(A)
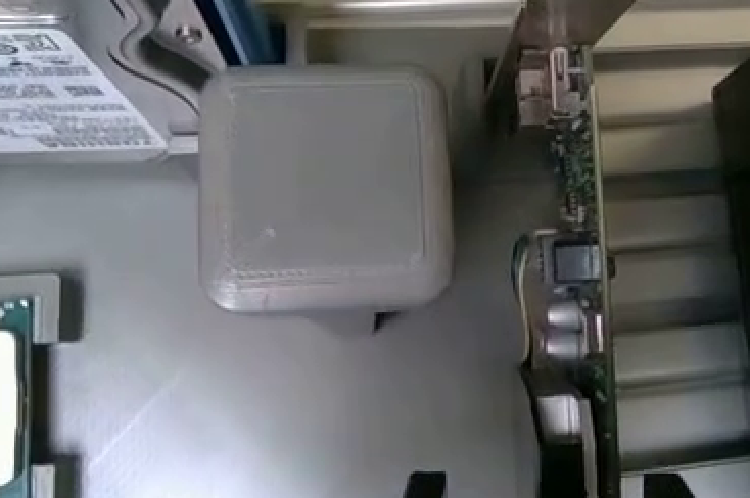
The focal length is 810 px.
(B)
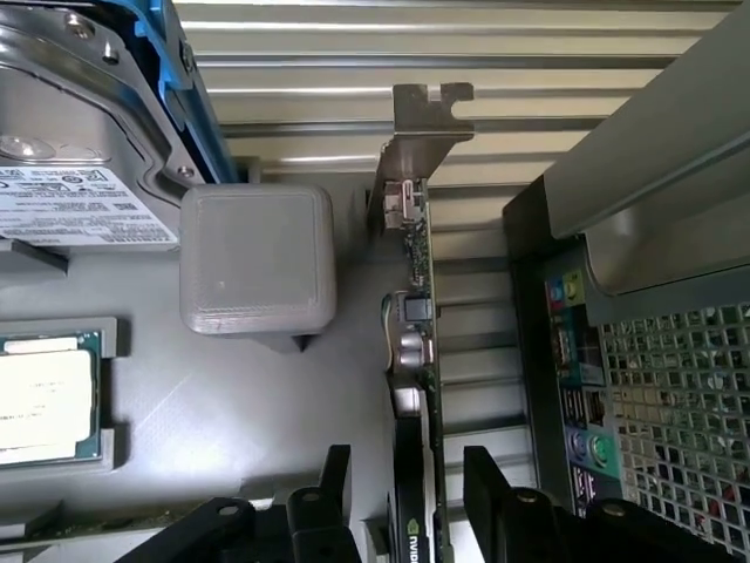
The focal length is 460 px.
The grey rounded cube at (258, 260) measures 2.8 centimeters across.
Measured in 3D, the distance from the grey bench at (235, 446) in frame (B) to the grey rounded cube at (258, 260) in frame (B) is 15.2 centimeters.
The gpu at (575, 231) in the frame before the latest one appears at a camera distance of 16.2 centimeters.
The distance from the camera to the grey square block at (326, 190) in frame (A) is 8.9 centimeters.
